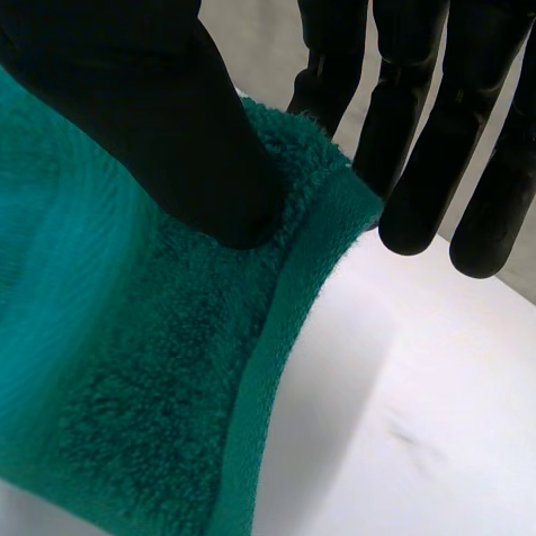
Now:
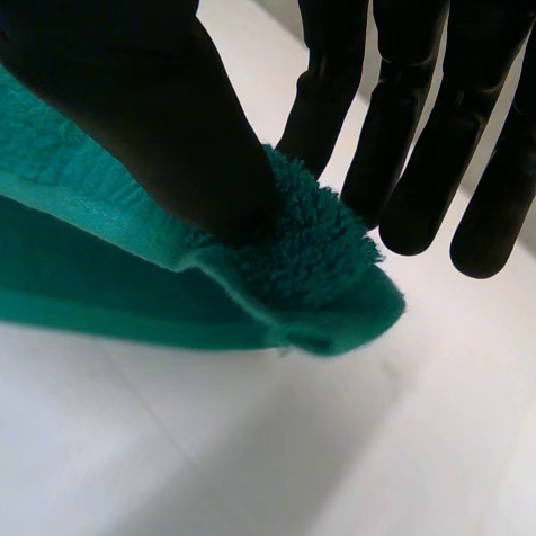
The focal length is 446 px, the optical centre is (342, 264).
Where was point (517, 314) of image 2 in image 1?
[492, 332]
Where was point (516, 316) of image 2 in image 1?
[492, 335]
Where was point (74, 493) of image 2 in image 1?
out of view
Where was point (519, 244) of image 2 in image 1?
hidden
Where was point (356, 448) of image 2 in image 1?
out of view
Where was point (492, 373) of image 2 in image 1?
[498, 409]
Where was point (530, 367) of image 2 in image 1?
[526, 391]
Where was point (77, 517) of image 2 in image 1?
out of view
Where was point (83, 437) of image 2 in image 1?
out of view
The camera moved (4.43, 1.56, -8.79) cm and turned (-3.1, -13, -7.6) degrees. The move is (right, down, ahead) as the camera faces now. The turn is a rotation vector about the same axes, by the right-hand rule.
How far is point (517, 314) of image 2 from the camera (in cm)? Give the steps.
Same point in image 1: (492, 332)
Lens distortion: small
With the camera's turn undone = (492, 332) rotated by (3.1, 13, 7.6) degrees = (604, 342)
Parallax in x = 604 − 517 = 87 px
Pixels from centre = 604 − 342 = 262 px
Depth = (focal length × move right − pixels from centre × move ahead) / parallax = (446 × 4.43 − 262 × (-8.79)) / 87 = (1975.78 − (-2302.98)) / 87 = 4278.76 / 87 = 49.2 cm
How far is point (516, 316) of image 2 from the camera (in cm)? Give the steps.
Same point in image 1: (492, 335)
Lens distortion: small
With the camera's turn undone = (492, 335) rotated by (3.1, 13, 7.6) degrees = (603, 345)
Parallax in x = 603 − 516 = 87 px
Pixels from centre = 603 − 342 = 261 px
Depth = (focal length × move right − pixels from centre × move ahead) / parallax = (446 × 4.43 − 261 × (-8.79)) / 87 = (1975.78 − (-2294.19)) / 87 = 4269.97 / 87 = 49.1 cm
